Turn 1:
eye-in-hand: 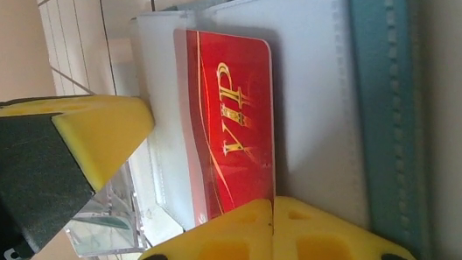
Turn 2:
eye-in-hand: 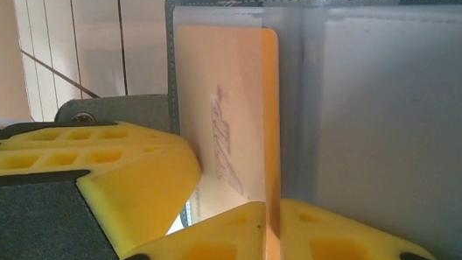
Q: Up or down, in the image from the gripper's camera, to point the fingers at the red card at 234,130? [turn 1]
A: Up
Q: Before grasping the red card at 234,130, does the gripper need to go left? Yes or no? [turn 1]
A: Yes
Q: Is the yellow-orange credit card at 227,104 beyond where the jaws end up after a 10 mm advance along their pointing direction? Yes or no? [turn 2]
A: Yes
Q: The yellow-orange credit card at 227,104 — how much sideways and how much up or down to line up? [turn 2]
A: 14 mm left and 21 mm up
